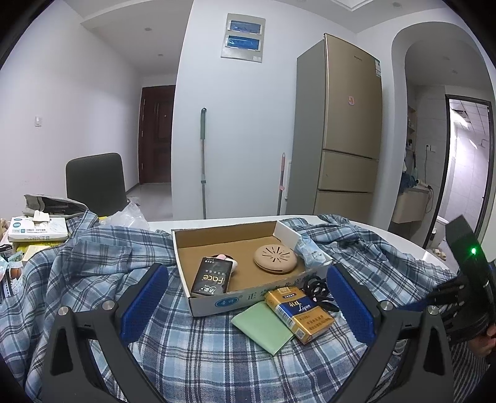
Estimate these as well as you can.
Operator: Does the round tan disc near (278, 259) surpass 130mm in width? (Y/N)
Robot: N
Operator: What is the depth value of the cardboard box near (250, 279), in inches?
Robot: I'd say 11.9in.
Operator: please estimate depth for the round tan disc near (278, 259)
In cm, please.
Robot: 34.0cm.
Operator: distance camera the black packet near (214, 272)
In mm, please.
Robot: Maybe 260mm.
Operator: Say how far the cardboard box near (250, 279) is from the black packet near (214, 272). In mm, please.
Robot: My estimate is 73mm.
